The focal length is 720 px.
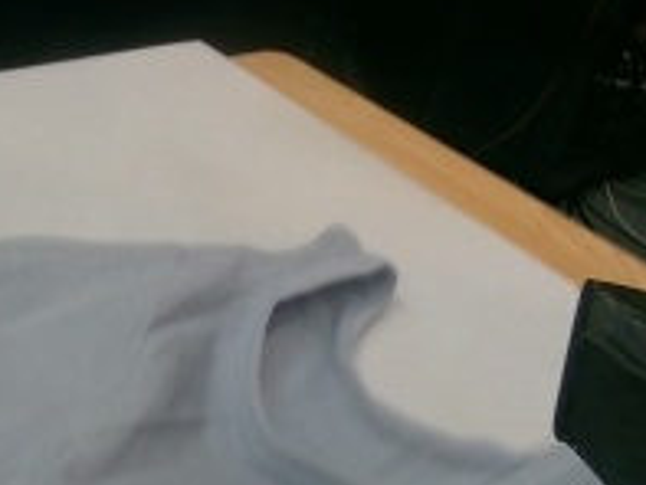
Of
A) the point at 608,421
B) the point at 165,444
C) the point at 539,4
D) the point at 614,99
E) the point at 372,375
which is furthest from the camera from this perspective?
the point at 614,99

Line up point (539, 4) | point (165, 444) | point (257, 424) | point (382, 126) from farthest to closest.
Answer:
point (539, 4)
point (382, 126)
point (257, 424)
point (165, 444)

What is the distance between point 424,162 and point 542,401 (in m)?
0.265

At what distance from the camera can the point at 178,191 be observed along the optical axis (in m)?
0.446

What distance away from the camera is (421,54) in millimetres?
1728

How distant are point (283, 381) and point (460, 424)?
81 mm

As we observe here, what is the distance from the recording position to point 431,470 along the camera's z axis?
0.968ft

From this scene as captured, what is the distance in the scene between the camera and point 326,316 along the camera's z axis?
353 mm

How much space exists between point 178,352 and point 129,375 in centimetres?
2.7

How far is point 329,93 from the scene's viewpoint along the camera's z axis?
2.153ft

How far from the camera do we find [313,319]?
0.347 metres

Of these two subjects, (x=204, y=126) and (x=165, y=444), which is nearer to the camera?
(x=165, y=444)

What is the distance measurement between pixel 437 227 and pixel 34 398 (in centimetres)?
28.9

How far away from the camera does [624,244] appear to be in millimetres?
1819

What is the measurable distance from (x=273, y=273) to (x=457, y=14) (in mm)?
1430

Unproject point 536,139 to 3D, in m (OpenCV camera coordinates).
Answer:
(0.455, -0.224, 1.688)

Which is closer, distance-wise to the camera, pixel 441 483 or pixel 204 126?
pixel 441 483

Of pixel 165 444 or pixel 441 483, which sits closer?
pixel 165 444

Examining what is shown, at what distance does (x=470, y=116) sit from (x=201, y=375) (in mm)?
1538

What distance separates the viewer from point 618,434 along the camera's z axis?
0.089 m

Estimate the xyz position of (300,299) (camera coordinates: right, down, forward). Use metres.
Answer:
(-0.012, 0.028, 0.350)

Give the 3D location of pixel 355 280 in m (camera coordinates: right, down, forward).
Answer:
(0.015, 0.019, 0.368)

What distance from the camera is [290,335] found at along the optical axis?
1.099ft
